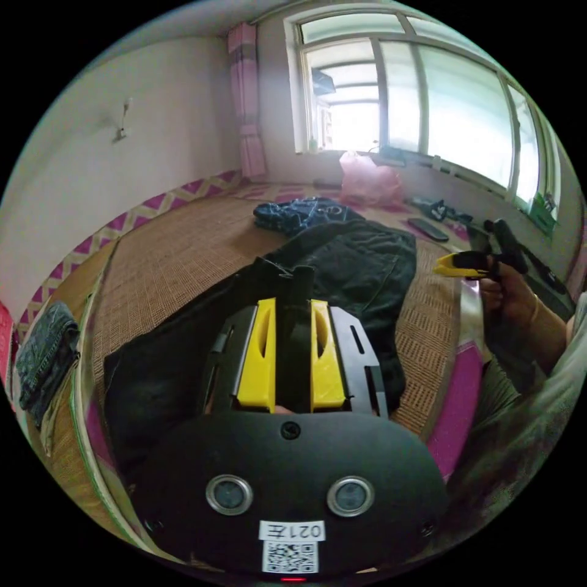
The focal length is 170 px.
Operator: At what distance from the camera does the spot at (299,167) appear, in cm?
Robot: I'd estimate 111.0 cm.
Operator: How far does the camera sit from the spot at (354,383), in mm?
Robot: 66 mm.
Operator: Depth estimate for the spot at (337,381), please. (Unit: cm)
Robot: Roughly 6.8 cm from the viewpoint.
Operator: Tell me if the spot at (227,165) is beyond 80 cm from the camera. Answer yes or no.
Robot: Yes.
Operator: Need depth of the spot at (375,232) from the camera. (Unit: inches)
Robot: Somewhere near 16.6 in.
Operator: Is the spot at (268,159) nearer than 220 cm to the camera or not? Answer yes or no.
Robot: Yes.
